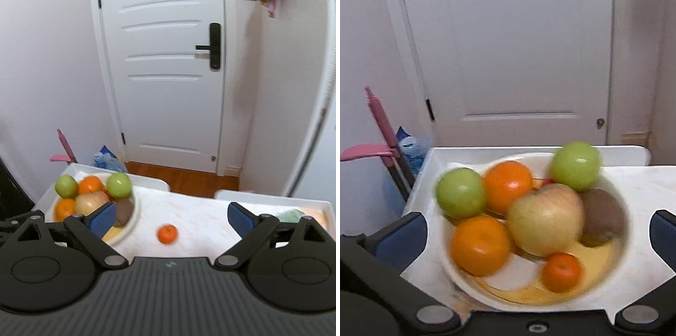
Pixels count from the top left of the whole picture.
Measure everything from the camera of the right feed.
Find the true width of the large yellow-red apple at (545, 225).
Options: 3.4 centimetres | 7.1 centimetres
7.1 centimetres
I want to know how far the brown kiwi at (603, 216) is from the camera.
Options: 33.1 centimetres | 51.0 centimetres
33.1 centimetres
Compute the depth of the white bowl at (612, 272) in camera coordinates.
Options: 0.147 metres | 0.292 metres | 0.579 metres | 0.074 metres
0.292 metres
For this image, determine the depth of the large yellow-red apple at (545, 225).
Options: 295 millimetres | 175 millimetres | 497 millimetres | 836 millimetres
295 millimetres
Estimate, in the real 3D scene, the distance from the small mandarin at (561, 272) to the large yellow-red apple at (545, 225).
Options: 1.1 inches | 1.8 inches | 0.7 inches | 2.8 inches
1.8 inches
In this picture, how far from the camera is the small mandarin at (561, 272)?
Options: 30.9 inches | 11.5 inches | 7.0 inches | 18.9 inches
11.5 inches
